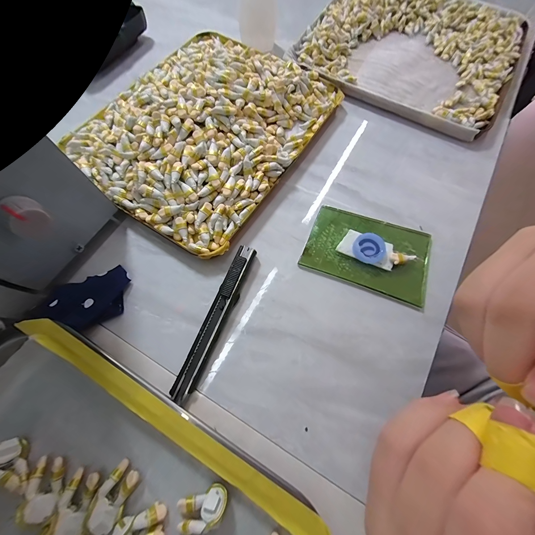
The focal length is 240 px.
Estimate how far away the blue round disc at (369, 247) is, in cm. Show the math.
Edge pixels: (352, 249), (386, 249)
Physical span ≈ 3.0 cm
Span in the image = 386 - 352 = 34 px
Distance from the camera = focal length · physical span / span in the image = 240 · 3.0 / 34 = 21.2 cm
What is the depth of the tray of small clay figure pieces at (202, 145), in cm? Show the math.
Edge pixels: (270, 54), (139, 222)
Physical span ≈ 20.8 cm
Span in the image = √((270 - 139)² + (222 - 54)²) = 213 px
Distance from the camera = focal length · physical span / span in the image = 240 · 20.8 / 213 = 23.4 cm
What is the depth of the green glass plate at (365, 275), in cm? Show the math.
Edge pixels: (309, 233), (427, 275)
Physical span ≈ 11.0 cm
Span in the image = √((427 - 309)² + (275 - 233)²) = 125 px
Distance from the camera = focal length · physical span / span in the image = 240 · 11.0 / 125 = 21.1 cm
